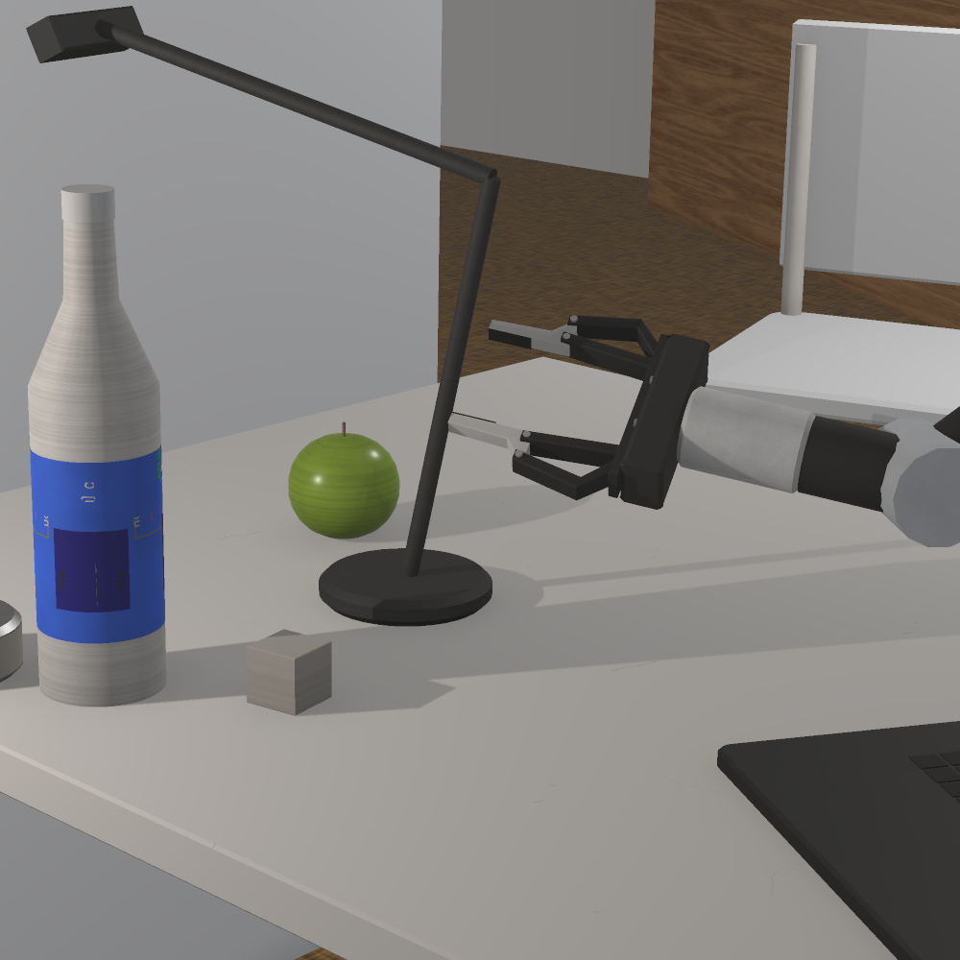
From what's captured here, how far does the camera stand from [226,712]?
1.38 m

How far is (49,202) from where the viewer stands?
1.94 m

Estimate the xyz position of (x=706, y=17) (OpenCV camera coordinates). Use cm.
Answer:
(58.8, -120.1, 608.7)

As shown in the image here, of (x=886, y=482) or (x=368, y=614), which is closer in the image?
(x=886, y=482)

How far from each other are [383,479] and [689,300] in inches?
148.97

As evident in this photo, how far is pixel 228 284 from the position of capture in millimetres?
2110

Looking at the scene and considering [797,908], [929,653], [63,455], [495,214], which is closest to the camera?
[797,908]

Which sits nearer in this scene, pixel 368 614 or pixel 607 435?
pixel 368 614

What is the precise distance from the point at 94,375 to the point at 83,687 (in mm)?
188

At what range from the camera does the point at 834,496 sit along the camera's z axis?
1.37 metres

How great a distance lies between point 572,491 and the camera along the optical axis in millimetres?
1371

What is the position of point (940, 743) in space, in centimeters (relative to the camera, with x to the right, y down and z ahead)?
(25.9, 14.8, 131.9)

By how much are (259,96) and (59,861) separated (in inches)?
33.96

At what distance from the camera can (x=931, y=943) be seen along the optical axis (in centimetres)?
109.3

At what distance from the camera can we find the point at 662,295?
213.61 inches

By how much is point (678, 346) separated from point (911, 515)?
0.18 m

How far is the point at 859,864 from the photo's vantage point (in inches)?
46.09
